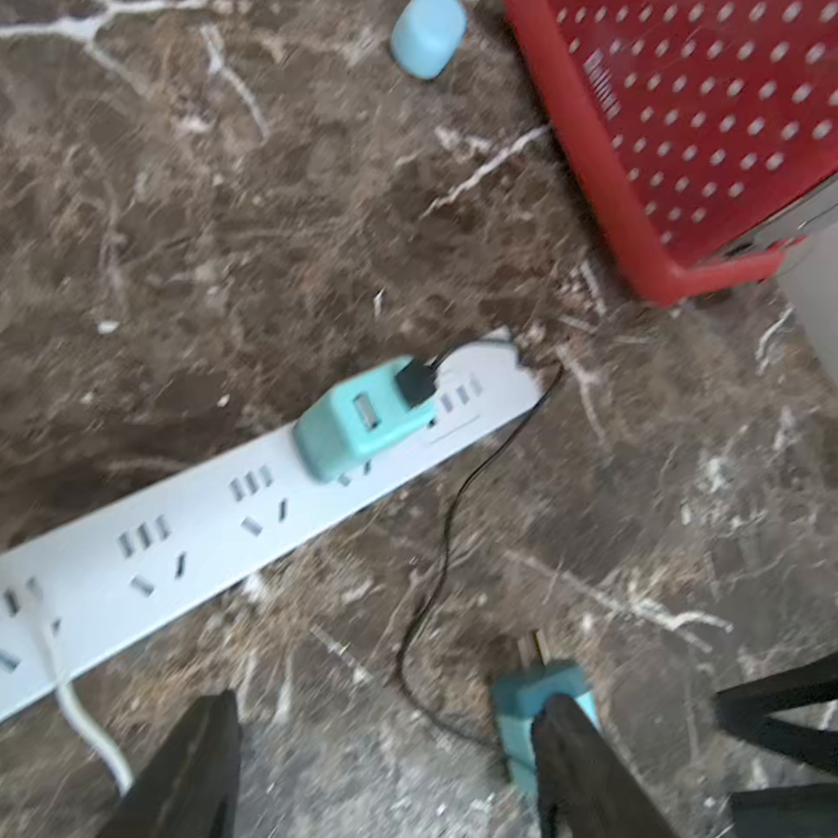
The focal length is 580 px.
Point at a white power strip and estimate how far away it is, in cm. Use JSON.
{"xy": [99, 570], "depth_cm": 19.4}
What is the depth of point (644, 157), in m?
0.376
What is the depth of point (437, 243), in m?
0.352
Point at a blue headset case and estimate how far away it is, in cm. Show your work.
Location: (428, 31)
Edge pixels: (401, 14), (456, 49)
Span in the image = √((456 − 401)² + (49 − 14)²) = 65 px
True span ≈ 4.0 cm
Depth = focal length × true span ÷ span in the image = 580 × 4.0 ÷ 65 = 35.7 cm
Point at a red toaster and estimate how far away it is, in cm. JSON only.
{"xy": [717, 84], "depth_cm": 33.4}
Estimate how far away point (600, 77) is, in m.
0.389
